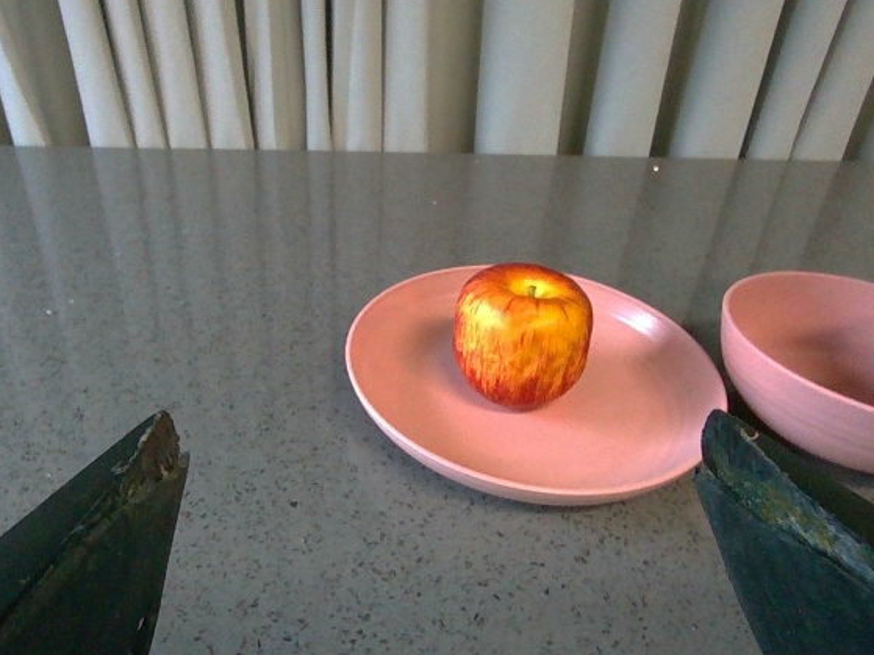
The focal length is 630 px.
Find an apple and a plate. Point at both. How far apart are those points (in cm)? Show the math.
Apple: pixel (524, 314), depth ≈ 29.3 cm
Plate: pixel (618, 436), depth ≈ 31.1 cm
Difference across the image ≈ 8.1 cm
Depth difference = 31.1 − 29.3 = 1.8 cm
Distance = √(difference across the image² + depth difference²) = √(8.1² + 1.8²) = 8.3 cm
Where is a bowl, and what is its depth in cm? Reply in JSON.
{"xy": [796, 327], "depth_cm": 36.0}
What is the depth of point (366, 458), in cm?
30.0
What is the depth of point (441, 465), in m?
0.262
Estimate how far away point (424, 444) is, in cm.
29.6
